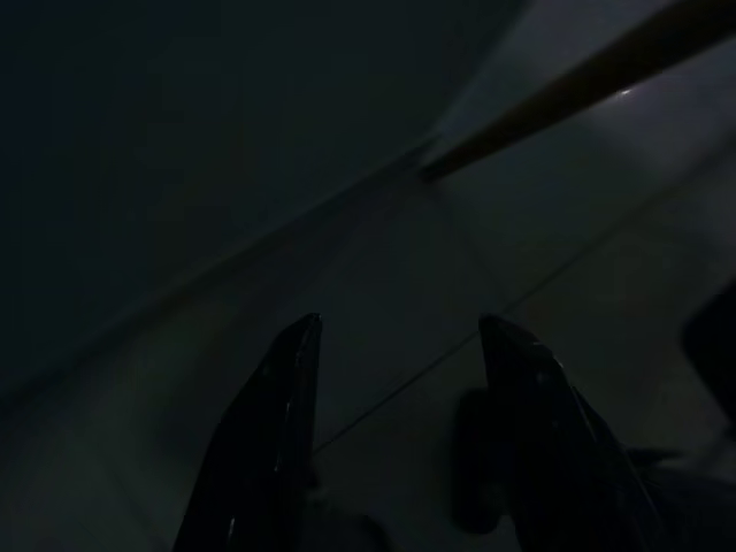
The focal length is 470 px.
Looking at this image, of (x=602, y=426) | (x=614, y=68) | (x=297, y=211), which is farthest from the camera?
(x=297, y=211)

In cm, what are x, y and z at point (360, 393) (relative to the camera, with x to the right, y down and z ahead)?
(-1.6, 16.2, 63.7)

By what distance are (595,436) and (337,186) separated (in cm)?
50.8

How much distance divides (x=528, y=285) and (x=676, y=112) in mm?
475

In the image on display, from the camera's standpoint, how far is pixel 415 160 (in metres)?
0.700

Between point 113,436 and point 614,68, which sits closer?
point 614,68

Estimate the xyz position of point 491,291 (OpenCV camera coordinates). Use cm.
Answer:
(17.8, 2.6, 70.3)

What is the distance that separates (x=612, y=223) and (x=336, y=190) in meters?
0.512

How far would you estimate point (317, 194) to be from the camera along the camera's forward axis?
21.15 inches

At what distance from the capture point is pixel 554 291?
735 millimetres

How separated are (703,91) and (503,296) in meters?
0.595

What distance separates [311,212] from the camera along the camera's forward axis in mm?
590

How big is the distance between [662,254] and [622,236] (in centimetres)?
8.6

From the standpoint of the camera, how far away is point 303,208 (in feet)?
1.793

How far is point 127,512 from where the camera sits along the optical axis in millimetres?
559

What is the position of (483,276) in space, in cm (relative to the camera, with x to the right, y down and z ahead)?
(16.6, 0.3, 70.4)

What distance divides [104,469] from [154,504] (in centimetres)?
7.4

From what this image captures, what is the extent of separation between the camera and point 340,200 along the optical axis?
2.077 feet

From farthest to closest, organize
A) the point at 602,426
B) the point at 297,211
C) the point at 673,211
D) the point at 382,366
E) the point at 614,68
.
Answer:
the point at 673,211, the point at 382,366, the point at 297,211, the point at 614,68, the point at 602,426

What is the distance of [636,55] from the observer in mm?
373

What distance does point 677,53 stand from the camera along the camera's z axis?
0.358 metres

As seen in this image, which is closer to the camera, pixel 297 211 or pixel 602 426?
pixel 602 426
